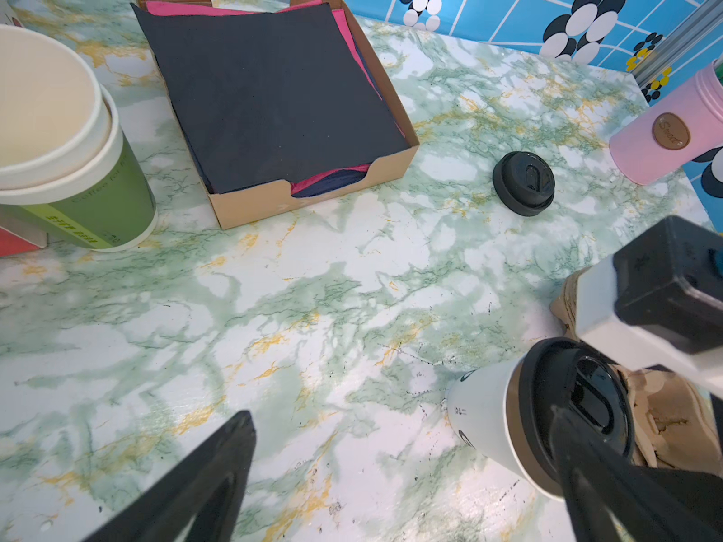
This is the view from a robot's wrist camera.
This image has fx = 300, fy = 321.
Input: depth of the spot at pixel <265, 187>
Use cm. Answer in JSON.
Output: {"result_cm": 26.6}
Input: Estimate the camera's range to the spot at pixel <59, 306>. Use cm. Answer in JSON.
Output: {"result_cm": 26.1}
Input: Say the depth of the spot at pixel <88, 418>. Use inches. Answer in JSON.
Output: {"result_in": 9.6}
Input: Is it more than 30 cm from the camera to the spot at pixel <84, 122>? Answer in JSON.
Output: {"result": false}
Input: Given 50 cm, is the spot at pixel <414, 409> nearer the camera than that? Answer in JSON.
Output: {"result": true}
